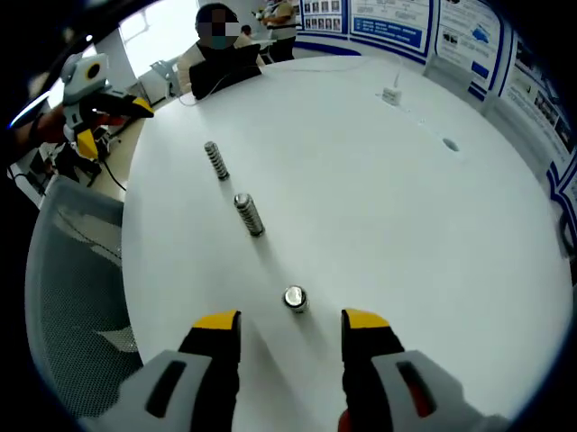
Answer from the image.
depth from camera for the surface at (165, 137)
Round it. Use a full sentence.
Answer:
Relative to the camera, the surface at (165, 137) sits at a depth of 33 centimeters.
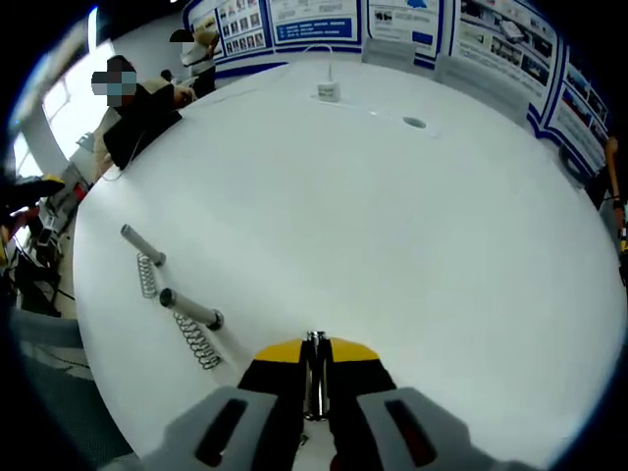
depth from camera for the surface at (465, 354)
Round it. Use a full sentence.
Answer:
Relative to the camera, the surface at (465, 354) sits at a depth of 11 centimeters.
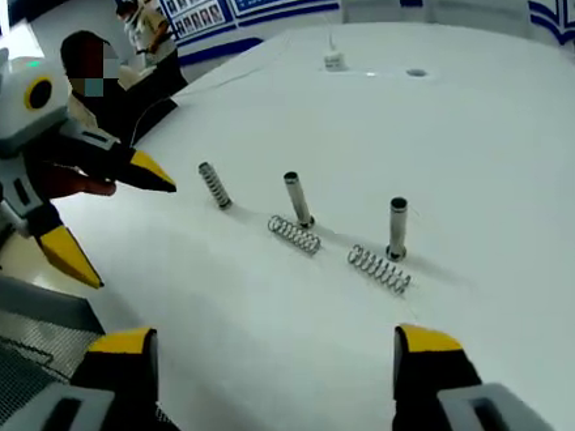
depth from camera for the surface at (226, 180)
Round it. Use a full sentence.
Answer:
Relative to the camera, the surface at (226, 180) sits at a depth of 34 centimeters.
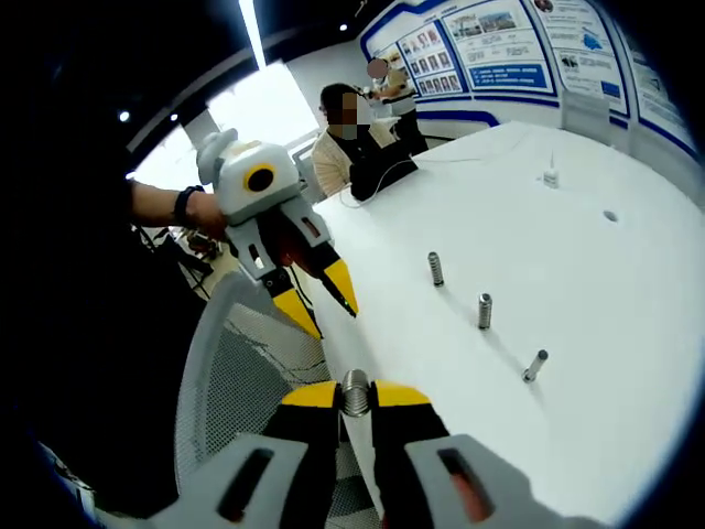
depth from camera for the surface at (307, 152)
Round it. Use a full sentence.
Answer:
Relative to the camera, the surface at (307, 152) sits at a depth of 124 centimeters.
